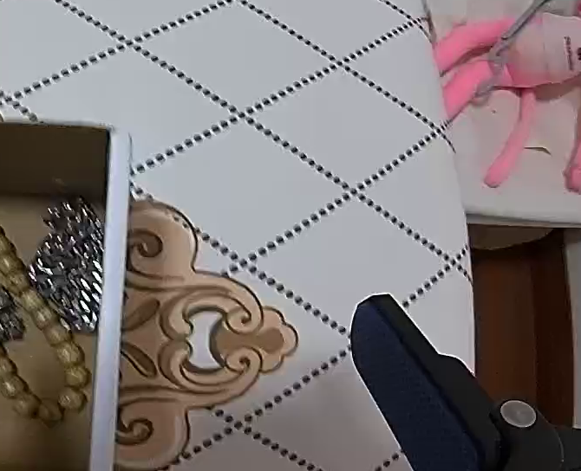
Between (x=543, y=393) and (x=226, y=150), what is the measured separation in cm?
76.0

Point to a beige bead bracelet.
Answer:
(29, 300)

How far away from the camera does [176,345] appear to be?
0.208 meters

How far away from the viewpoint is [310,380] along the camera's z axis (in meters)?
0.223

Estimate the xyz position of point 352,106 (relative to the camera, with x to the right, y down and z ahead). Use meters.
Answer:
(0.032, -0.061, 0.258)

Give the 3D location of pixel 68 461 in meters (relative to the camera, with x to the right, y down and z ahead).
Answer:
(-0.079, 0.091, 0.183)

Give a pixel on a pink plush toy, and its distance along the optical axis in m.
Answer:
[558,51], 0.588 m

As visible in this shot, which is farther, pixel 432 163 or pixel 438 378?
pixel 432 163

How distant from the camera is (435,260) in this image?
0.835 feet

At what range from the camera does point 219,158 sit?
230 mm

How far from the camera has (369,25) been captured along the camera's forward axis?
275 mm

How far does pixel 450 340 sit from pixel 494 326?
594 millimetres

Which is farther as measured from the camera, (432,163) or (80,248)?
(432,163)

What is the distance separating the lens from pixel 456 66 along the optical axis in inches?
23.54

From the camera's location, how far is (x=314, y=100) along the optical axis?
0.827ft

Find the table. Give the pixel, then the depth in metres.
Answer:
[133,9], 0.233 metres

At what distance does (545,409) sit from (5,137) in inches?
33.76

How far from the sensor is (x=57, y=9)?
0.220 metres

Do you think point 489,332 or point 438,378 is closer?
point 438,378

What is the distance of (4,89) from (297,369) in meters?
0.177

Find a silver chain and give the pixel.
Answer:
(68,260)
